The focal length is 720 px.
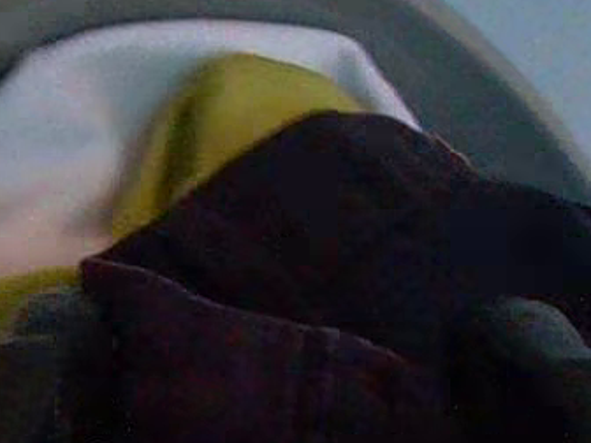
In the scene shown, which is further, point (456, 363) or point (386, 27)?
point (386, 27)

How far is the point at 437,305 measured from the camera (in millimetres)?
130

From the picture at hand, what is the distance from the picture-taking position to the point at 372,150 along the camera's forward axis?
15.6 cm

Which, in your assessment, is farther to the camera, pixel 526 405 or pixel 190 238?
pixel 190 238

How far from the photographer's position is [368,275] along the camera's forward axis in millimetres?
131

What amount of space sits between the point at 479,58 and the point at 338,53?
5.8 centimetres

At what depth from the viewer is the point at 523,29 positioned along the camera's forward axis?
0.295m

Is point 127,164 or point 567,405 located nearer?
point 567,405

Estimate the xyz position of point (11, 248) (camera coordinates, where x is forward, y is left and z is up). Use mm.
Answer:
(133, 55, -5)

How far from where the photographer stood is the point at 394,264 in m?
0.134

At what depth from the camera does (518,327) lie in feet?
0.307

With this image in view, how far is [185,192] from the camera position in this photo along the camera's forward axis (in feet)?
0.467

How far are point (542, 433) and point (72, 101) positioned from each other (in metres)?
0.124

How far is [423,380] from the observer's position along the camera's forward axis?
0.344ft

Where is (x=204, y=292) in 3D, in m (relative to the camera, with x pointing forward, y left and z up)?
(0.119, 0.015, -0.012)

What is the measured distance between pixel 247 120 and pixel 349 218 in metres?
0.047

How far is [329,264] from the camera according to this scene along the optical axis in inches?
5.15

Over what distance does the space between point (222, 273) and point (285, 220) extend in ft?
0.067

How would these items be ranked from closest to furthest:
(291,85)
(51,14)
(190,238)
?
1. (190,238)
2. (51,14)
3. (291,85)

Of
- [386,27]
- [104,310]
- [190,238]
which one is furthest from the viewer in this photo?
[386,27]

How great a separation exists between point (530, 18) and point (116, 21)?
177mm

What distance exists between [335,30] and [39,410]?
19.1 cm

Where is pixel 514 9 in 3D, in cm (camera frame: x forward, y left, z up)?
(28.8, -8.2, 7.9)
